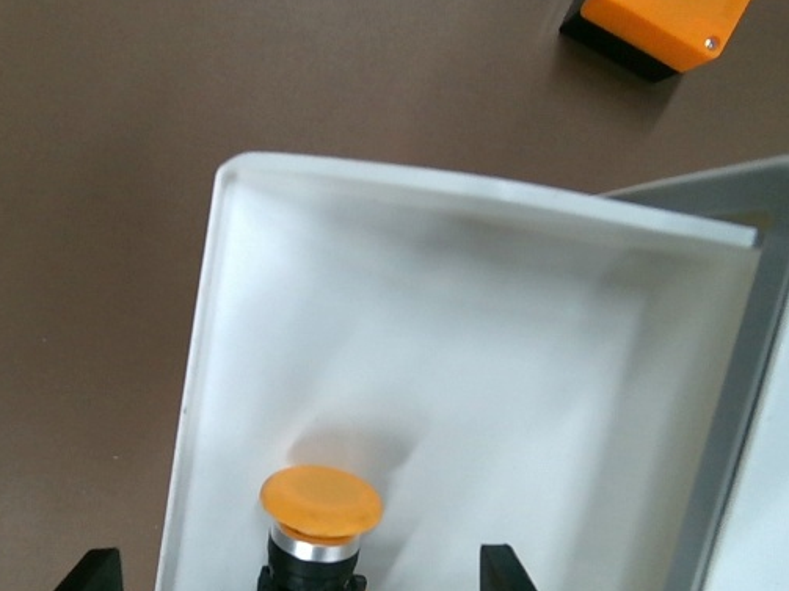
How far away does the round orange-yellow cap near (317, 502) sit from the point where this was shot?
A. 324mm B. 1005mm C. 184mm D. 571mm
C
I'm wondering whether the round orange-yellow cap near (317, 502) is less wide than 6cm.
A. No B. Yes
B
